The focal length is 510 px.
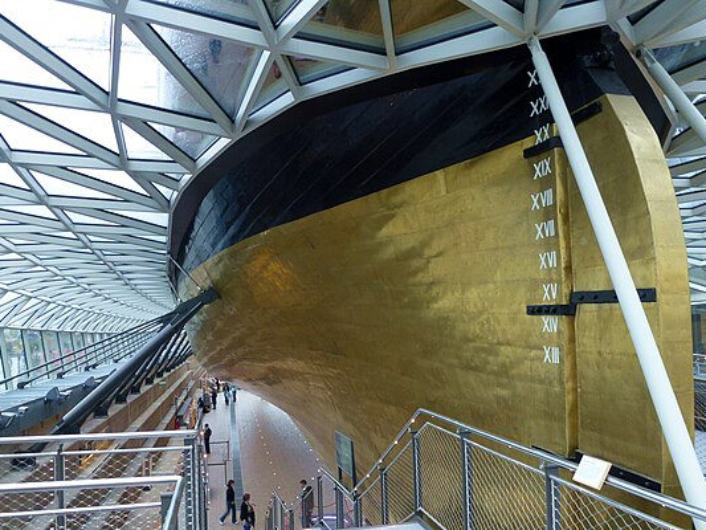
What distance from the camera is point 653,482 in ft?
11.5

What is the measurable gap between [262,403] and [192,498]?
147 ft

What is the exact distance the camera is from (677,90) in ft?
14.9

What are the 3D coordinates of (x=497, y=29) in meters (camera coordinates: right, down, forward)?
(1.28, -2.09, 4.55)

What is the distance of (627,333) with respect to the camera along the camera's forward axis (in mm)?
3814

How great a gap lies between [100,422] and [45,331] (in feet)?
117

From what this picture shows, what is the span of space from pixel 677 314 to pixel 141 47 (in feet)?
21.8

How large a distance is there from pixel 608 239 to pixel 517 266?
3.79 feet

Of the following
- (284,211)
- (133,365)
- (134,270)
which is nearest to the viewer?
(284,211)

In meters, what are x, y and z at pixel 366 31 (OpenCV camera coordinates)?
(0.14, -2.43, 5.28)

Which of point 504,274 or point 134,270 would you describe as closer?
point 504,274

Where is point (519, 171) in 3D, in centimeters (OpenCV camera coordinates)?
(152, -85, 466)

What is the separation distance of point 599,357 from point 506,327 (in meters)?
0.92

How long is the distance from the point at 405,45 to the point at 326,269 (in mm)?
3336

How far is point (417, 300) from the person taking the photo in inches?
233

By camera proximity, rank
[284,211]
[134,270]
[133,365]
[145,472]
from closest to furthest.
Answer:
[284,211] < [133,365] < [145,472] < [134,270]

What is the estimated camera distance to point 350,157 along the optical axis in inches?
257

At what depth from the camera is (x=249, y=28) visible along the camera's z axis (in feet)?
17.8

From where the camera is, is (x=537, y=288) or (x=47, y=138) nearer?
(x=537, y=288)

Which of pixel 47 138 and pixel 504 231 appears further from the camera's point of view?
pixel 47 138

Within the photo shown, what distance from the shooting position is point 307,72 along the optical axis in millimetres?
5965

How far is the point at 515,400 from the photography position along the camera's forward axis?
4.74m

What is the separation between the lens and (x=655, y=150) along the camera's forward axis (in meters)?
3.91
